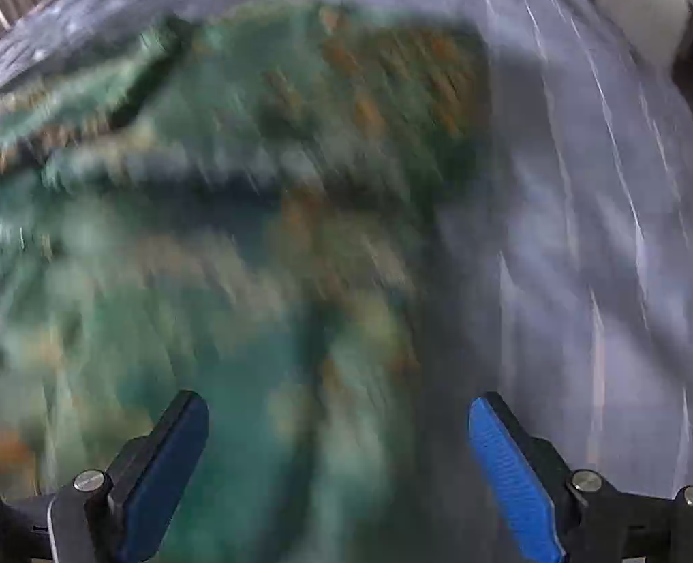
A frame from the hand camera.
From the lens, pixel x=116, y=3 is about 64 cm away.
The vector from pixel x=120, y=146 to pixel x=617, y=158 has a length of 38 cm.
From the viewpoint of this photo, pixel x=580, y=378 is 19 cm away.
